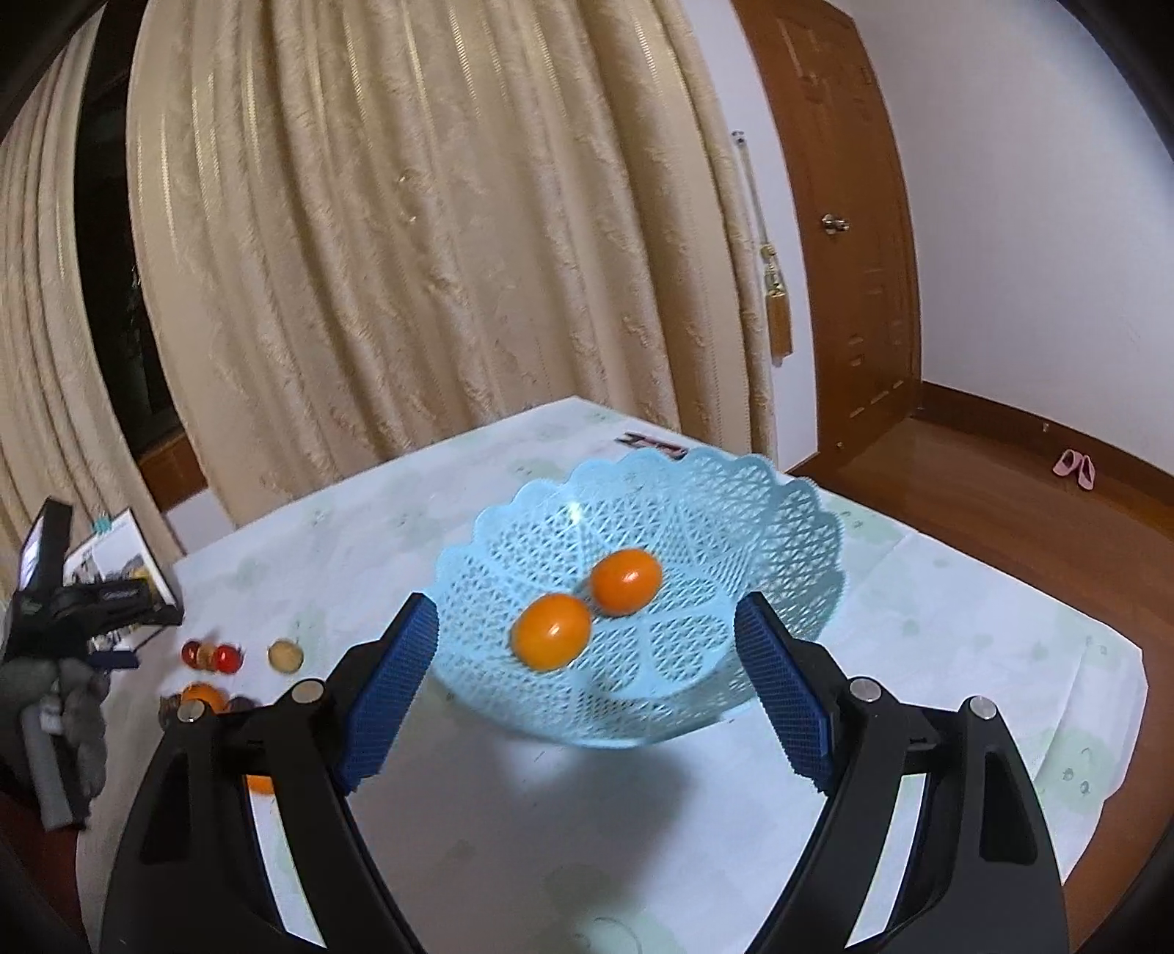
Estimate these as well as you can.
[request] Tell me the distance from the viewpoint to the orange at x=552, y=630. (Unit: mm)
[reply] Approximately 214 millimeters
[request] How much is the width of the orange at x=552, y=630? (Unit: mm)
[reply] Approximately 44 millimeters
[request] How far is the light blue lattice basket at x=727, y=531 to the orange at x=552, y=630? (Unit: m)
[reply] Approximately 0.13 meters
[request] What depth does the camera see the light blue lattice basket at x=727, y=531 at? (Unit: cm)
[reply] Approximately 27 centimeters
